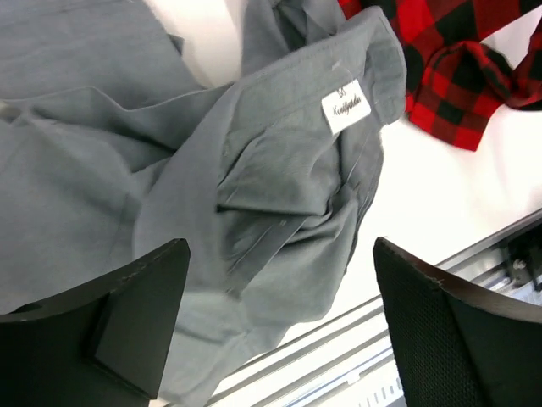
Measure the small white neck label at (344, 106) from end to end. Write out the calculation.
Actual size ≈ 2.4 cm
Endpoints: (335, 90), (354, 123)
Size in pixels = √((354 − 335)² + (123 − 90)²) = 38 px
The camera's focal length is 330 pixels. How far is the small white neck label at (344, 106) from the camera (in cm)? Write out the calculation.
Depth = focal length × actual size ÷ size in pixels = 330 × 2.4 ÷ 38 = 20.8 cm
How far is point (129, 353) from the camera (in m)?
0.094
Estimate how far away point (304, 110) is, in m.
0.194
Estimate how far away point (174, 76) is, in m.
0.281
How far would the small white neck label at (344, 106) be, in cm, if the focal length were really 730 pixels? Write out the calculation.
Depth = focal length × actual size ÷ size in pixels = 730 × 2.4 ÷ 38 = 46.1 cm
